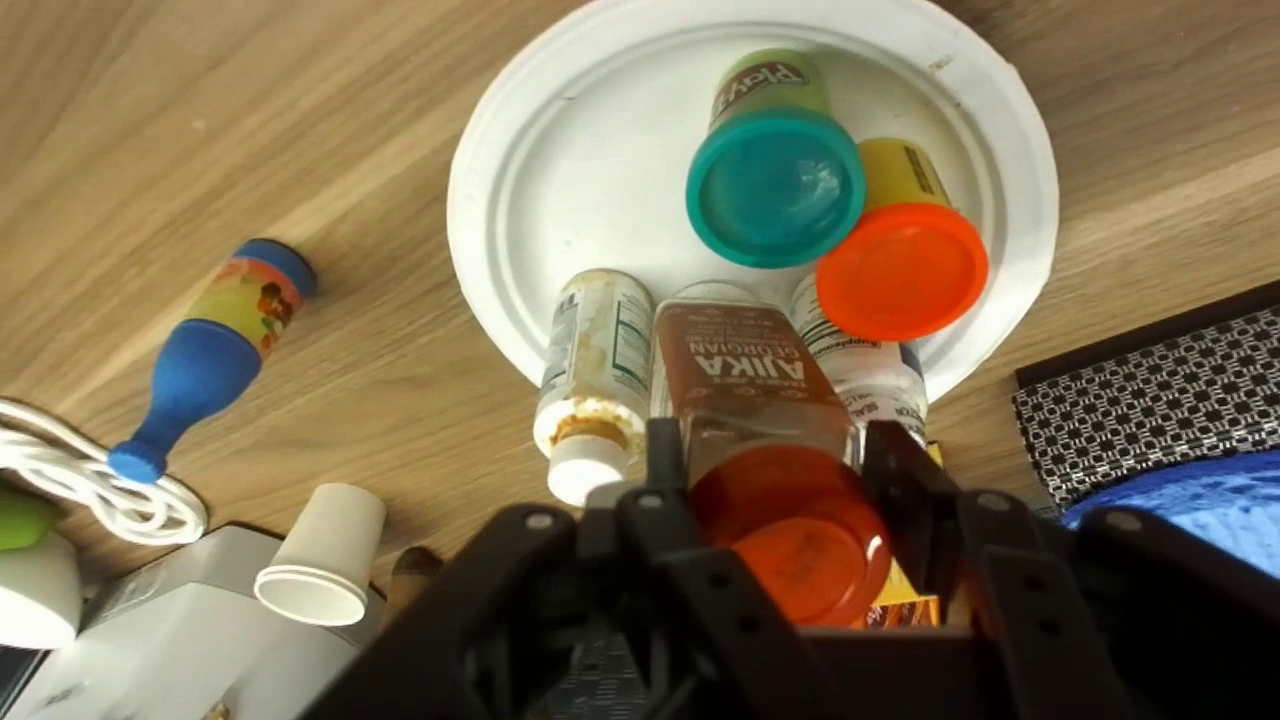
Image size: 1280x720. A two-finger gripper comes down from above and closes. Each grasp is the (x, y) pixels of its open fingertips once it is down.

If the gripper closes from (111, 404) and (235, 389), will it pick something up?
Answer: Yes

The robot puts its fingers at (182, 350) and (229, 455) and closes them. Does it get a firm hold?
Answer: Yes

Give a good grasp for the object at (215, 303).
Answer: [[125, 370], [236, 424]]

